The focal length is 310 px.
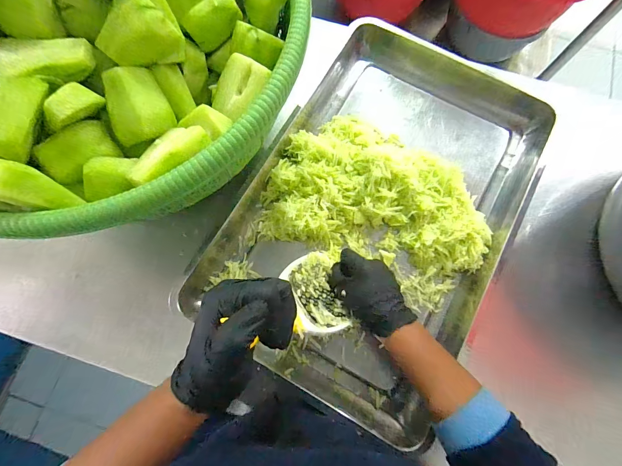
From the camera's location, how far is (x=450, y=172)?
483 millimetres

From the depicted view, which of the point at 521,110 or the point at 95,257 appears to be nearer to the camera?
the point at 95,257

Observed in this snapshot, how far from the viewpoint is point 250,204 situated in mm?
487

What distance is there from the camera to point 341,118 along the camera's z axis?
1.741 ft

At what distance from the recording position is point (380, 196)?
1.536 ft

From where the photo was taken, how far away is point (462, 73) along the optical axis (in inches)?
22.82

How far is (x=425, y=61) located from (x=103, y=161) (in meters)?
0.59

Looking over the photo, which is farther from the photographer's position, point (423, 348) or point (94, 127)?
point (423, 348)

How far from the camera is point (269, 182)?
0.49 meters

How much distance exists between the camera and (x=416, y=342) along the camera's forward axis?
36.0 cm

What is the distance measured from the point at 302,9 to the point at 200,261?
1.113 ft

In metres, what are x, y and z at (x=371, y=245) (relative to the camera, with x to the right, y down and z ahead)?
(0.098, 0.020, 0.489)

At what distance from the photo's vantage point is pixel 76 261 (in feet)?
1.56

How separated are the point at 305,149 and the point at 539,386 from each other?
0.65m

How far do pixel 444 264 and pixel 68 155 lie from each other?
482mm

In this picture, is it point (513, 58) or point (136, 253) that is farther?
point (513, 58)

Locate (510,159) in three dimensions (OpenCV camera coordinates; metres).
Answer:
(0.348, -0.127, 0.520)

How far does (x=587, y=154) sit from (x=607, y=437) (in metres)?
0.91

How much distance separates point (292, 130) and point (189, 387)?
38.8cm

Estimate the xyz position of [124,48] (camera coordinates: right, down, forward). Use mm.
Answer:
(-177, -176, 298)

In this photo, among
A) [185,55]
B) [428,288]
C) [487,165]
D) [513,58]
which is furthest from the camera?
[513,58]

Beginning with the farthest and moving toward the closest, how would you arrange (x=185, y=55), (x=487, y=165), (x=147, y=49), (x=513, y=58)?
1. (x=513, y=58)
2. (x=487, y=165)
3. (x=185, y=55)
4. (x=147, y=49)

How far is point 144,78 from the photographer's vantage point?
319 millimetres
